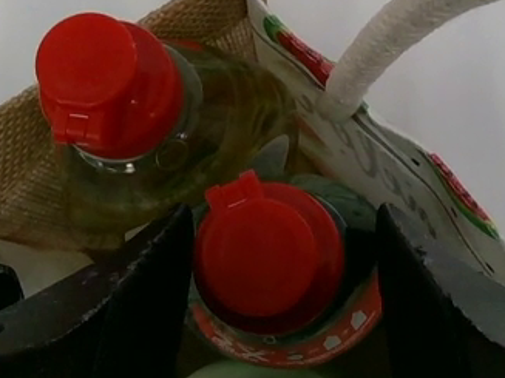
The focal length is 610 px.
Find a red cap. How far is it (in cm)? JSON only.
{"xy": [107, 74], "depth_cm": 11.8}
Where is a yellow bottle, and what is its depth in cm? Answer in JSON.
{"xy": [155, 121], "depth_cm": 12.9}
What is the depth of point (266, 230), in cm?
10.6
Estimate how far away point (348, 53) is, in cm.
13.9
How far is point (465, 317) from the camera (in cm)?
8.2
